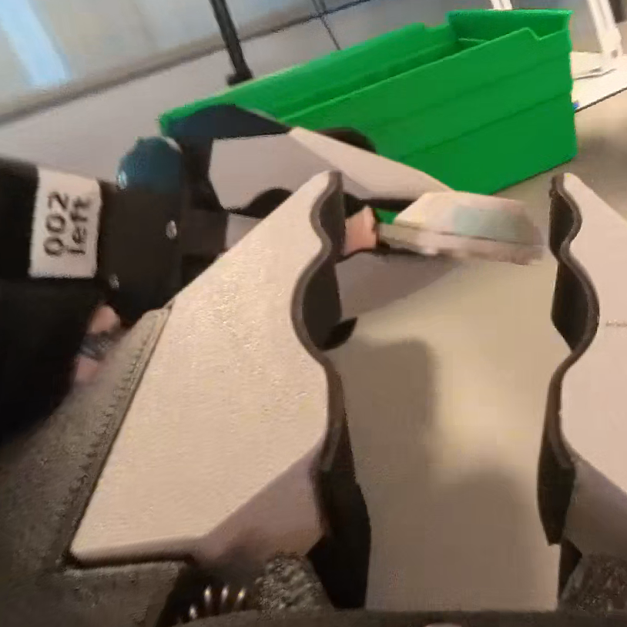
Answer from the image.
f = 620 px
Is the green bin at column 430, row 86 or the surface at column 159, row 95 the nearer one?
The green bin at column 430, row 86.

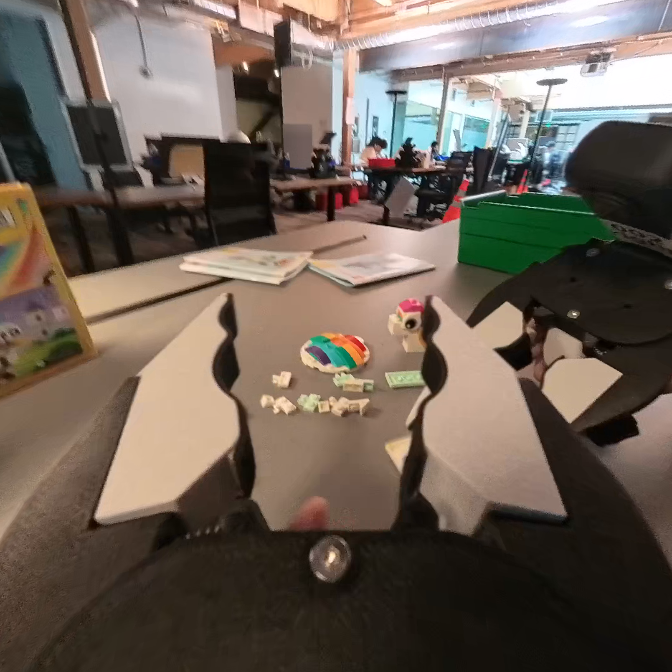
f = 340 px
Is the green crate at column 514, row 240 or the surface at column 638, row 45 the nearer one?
The green crate at column 514, row 240.

